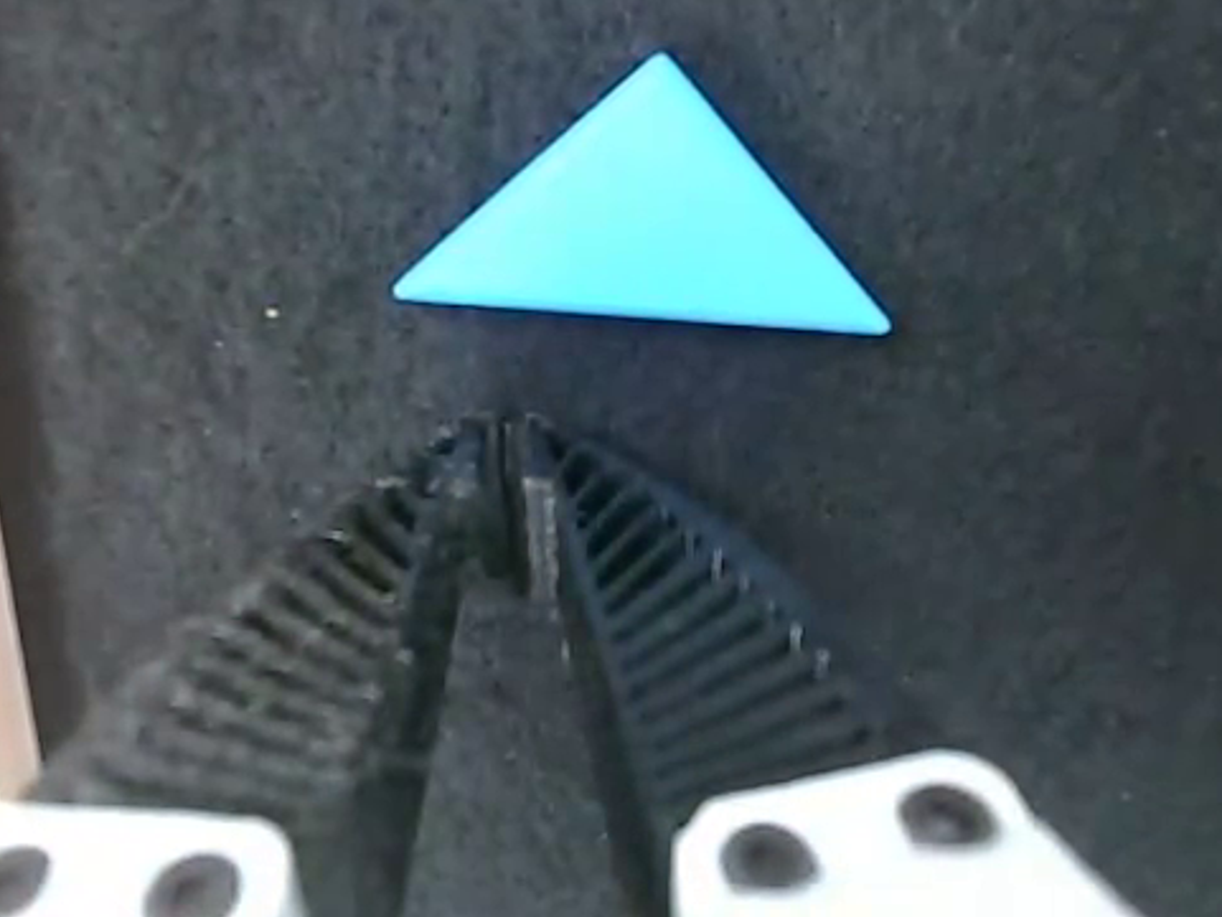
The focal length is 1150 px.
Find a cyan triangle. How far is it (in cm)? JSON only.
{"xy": [649, 212], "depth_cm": 10.8}
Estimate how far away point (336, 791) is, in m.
0.08
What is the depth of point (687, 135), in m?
0.11
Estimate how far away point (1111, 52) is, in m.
0.11
